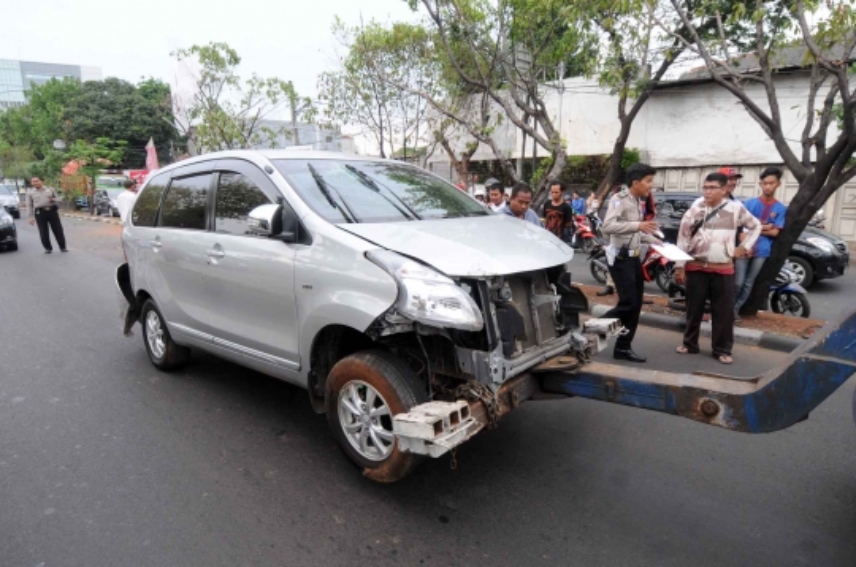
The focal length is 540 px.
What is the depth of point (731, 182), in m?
5.109
